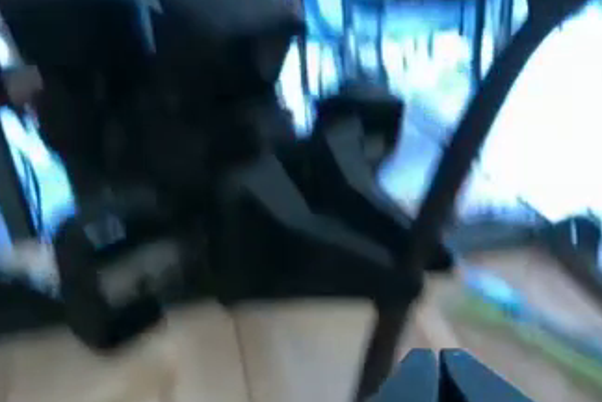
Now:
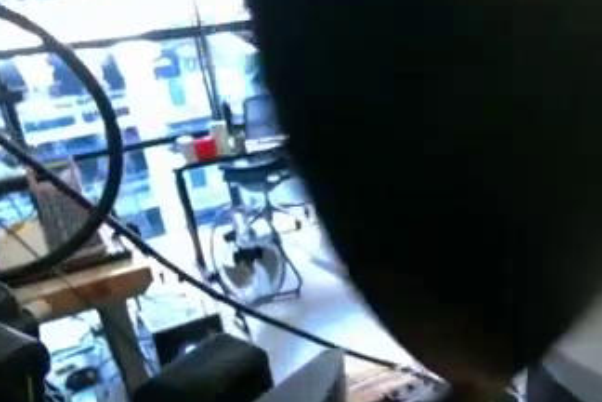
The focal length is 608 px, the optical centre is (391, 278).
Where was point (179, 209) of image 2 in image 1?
hidden
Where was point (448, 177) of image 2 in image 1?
moved
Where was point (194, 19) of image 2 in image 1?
out of view
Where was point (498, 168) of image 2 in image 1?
moved
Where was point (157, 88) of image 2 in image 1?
out of view
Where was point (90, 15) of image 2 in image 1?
out of view
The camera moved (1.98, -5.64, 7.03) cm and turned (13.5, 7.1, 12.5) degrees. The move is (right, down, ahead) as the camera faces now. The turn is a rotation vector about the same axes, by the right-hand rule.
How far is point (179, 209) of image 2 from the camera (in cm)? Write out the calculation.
In image 1: hidden, so can't triangulate
Estimated depth ≈ 385.2 cm
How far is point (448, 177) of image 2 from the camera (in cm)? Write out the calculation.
In image 1: it moved, so can't triangulate
Estimated depth ≈ 6.5 cm
